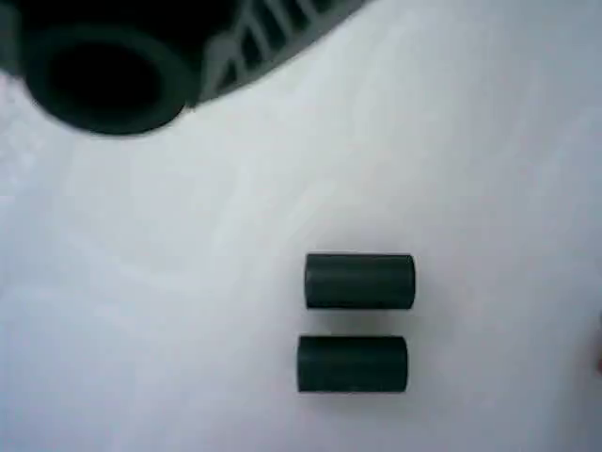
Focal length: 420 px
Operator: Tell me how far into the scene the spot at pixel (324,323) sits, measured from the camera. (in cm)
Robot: 30.8
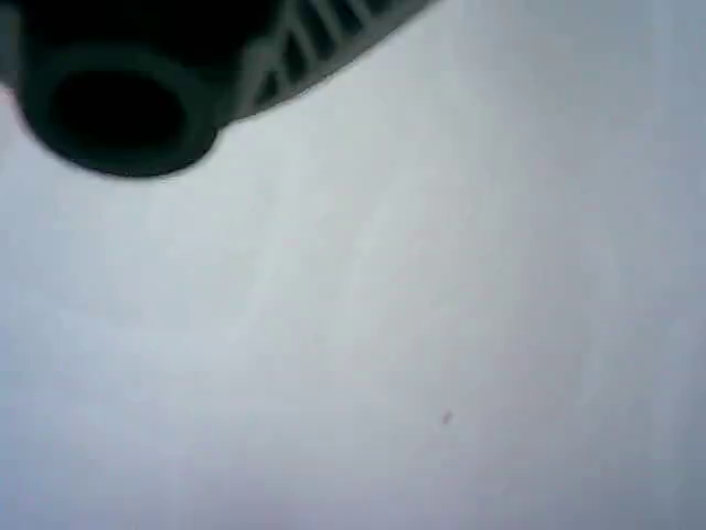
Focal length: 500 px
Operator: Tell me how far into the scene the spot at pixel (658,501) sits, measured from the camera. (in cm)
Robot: 25.6
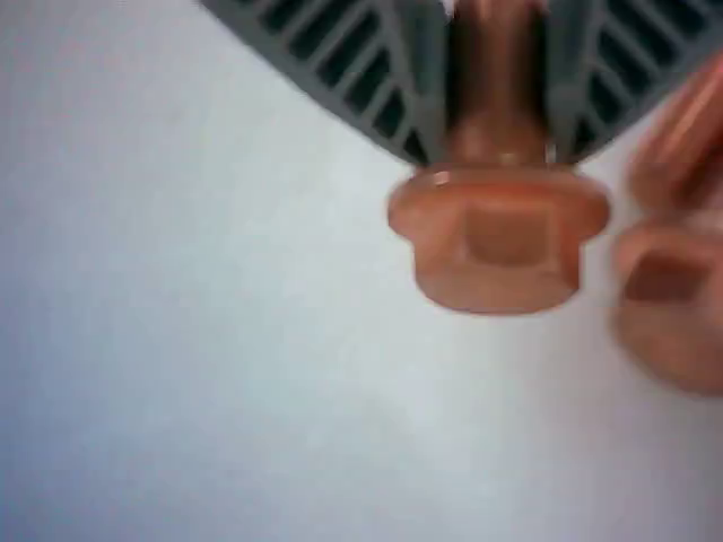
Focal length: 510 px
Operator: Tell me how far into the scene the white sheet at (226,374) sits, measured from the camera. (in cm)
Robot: 18.1
